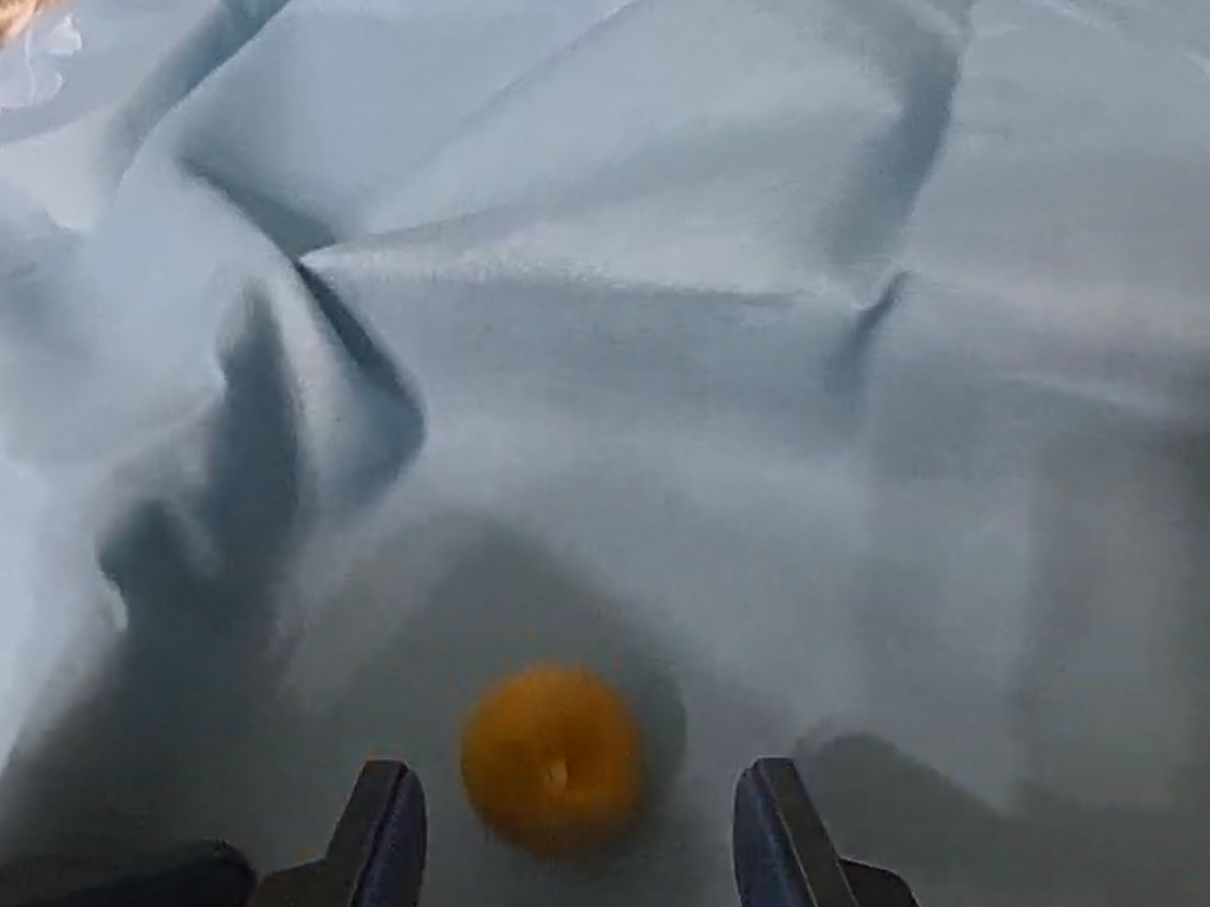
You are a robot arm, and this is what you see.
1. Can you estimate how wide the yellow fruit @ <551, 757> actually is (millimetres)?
Roughly 25 mm.
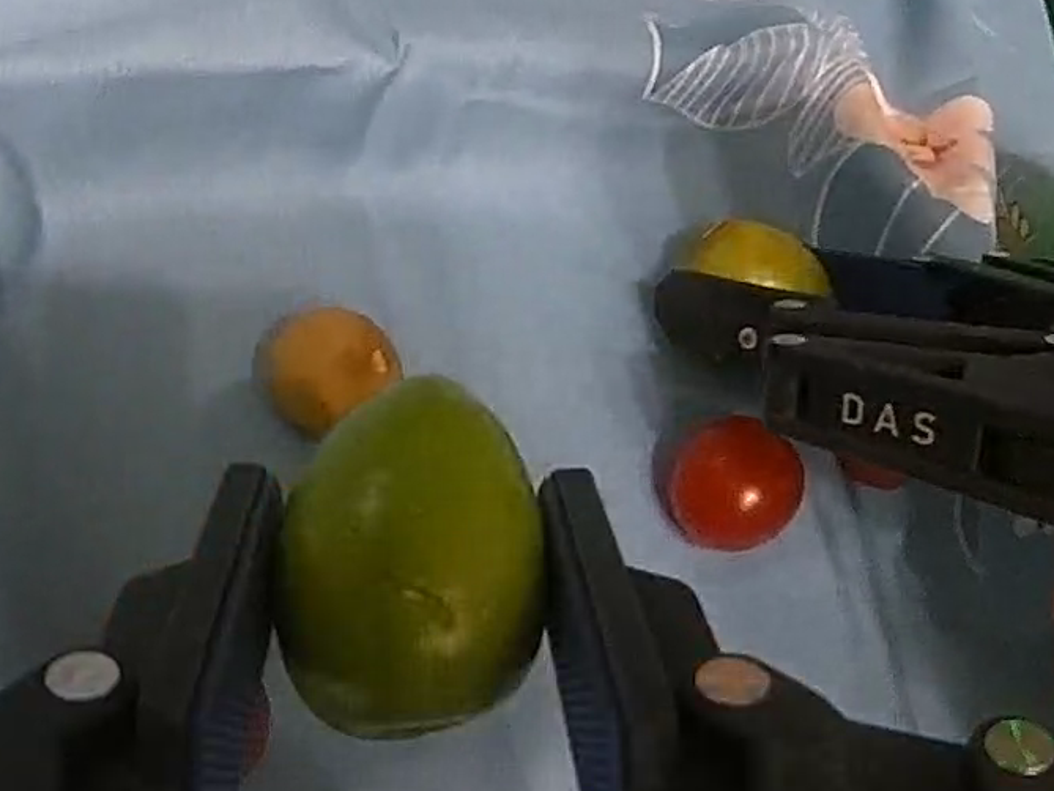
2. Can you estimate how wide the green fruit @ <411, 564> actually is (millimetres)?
Roughly 30 mm.
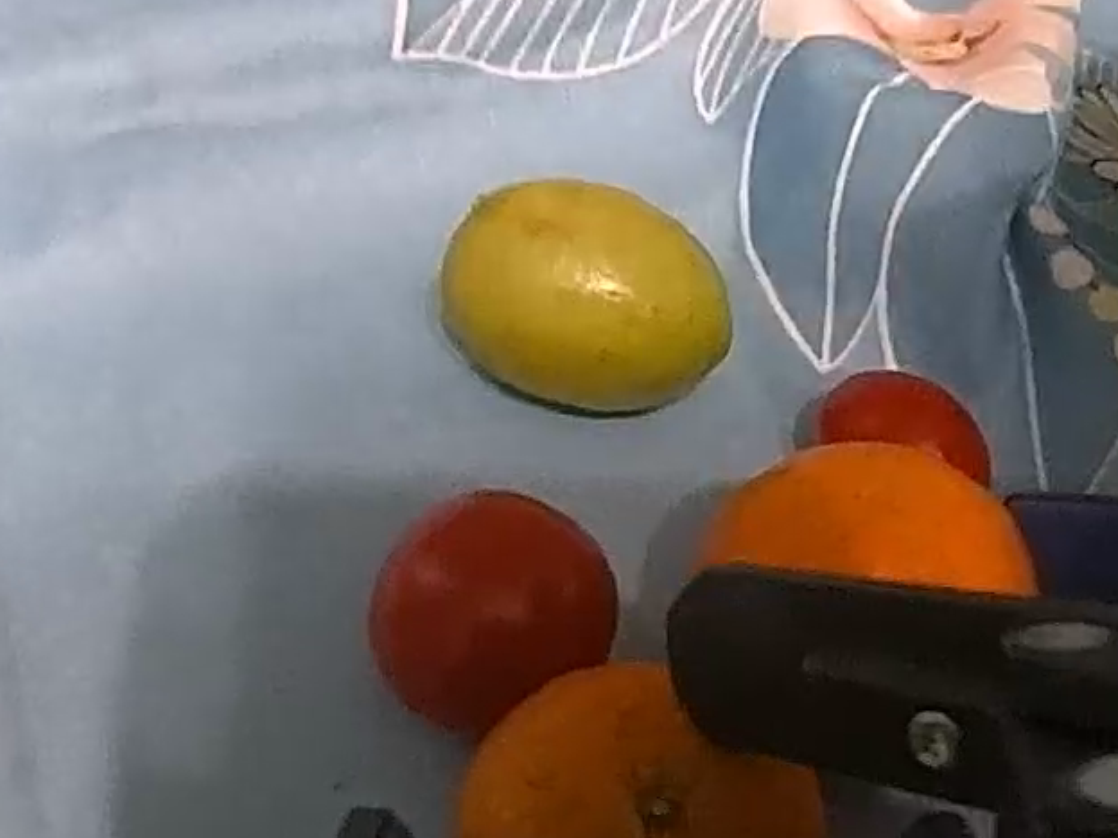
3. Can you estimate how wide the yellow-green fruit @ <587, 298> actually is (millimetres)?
Roughly 45 mm.
